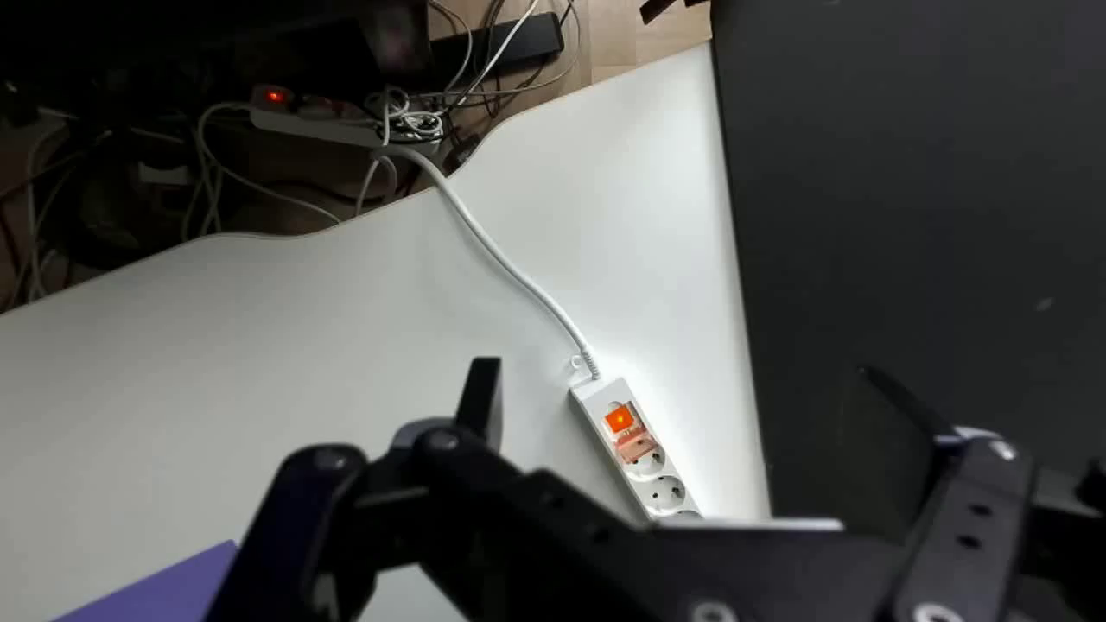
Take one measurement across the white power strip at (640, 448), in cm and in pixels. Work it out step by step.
True span ≈ 4.8 cm
Edge pixels: (614, 465), (658, 438)
Span in the image = sqrt((658 - 614)^2 + (465 - 438)^2) = 52 px
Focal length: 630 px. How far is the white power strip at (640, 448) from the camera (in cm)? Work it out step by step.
Distance from the camera = focal length * true span / span in the image = 630 * 4.8 / 52 = 58.2 cm
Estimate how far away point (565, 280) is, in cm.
57.7
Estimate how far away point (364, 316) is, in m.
0.547
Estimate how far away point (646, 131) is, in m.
0.568
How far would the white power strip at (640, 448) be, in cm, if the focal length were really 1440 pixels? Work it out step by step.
Distance from the camera = focal length * true span / span in the image = 1440 * 4.8 / 52 = 132.9 cm
